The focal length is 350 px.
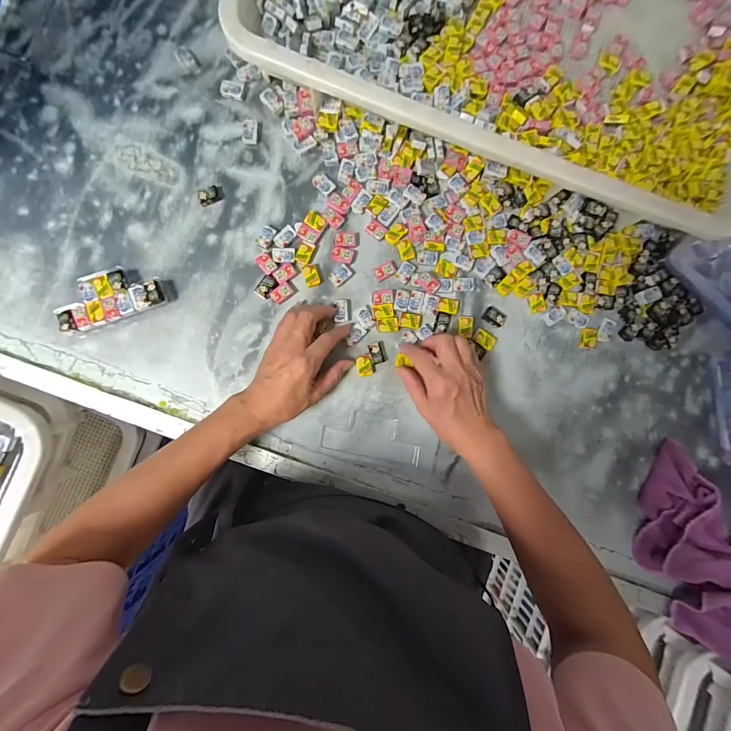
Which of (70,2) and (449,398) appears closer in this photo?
(449,398)

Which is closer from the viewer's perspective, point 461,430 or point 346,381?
point 461,430

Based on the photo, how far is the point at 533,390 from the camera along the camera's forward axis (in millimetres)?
439

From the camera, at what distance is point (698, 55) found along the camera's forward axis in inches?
17.00

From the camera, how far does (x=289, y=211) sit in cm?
43.2

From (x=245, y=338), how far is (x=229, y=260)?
0.099m

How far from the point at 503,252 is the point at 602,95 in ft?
0.752

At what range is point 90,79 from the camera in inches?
16.78

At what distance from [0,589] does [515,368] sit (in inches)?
19.97

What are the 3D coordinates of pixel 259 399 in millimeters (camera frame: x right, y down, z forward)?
(-114, 37, 371)

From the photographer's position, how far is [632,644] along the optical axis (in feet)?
0.946

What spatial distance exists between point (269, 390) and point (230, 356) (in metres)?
0.092

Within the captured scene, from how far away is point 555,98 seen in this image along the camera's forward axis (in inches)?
16.28

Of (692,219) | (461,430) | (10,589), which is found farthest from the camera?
(692,219)

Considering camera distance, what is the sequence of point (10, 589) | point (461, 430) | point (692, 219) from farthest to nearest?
point (692, 219)
point (461, 430)
point (10, 589)

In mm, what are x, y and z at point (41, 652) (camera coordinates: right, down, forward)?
(-193, 171, 206)

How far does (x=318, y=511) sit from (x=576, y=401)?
0.350 m

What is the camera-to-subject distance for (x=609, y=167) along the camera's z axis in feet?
1.333

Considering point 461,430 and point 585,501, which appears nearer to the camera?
point 461,430

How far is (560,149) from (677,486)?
0.431 meters

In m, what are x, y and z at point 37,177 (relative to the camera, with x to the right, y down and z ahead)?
(-0.402, -0.230, 0.422)

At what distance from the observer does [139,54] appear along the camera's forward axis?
1.413 ft

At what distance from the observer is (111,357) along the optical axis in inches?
16.51
